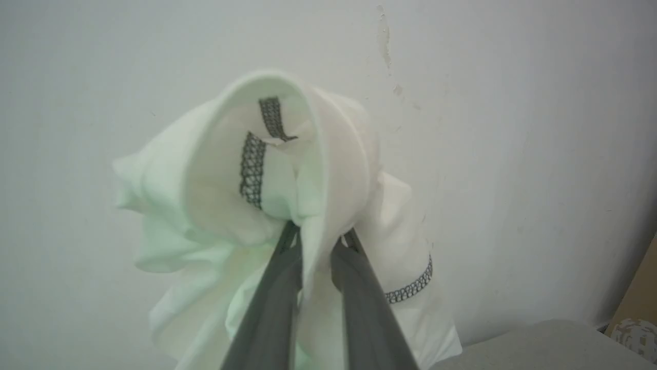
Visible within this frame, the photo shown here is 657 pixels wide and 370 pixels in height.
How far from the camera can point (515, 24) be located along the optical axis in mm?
394

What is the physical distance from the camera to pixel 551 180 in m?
0.576

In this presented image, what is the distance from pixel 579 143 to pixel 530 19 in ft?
1.158

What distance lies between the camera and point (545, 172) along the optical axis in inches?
22.17

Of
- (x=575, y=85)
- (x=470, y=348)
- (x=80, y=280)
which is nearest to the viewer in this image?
(x=80, y=280)

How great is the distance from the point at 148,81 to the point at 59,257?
29.1 centimetres

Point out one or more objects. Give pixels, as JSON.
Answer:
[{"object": "garment", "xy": [288, 169]}]

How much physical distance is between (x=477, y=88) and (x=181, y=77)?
0.476 metres

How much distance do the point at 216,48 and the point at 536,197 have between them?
714 millimetres

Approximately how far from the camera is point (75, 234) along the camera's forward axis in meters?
0.345

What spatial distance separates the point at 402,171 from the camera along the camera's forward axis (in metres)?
0.455

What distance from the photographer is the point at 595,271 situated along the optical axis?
0.750 metres

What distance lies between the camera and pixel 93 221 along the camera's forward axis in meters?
0.347

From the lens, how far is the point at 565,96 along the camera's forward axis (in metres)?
0.502

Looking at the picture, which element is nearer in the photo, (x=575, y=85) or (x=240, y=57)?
(x=240, y=57)

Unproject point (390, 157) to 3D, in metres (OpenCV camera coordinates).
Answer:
(0.108, -0.069, 0.438)

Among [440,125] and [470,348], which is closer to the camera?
[440,125]

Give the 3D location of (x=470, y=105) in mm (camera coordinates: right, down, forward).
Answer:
(258, -167, 448)
